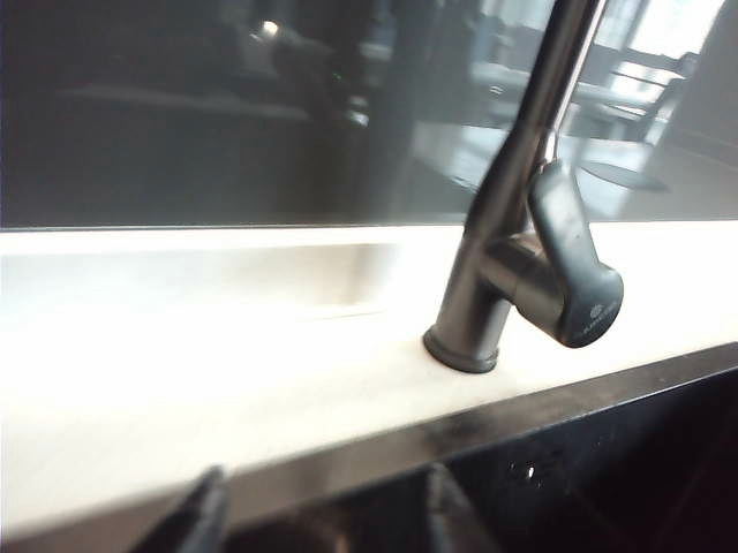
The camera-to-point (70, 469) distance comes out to 20.2 centimetres.
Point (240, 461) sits 22.2 centimetres from the camera.
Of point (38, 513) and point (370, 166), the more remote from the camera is point (370, 166).
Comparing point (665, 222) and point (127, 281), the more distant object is point (665, 222).
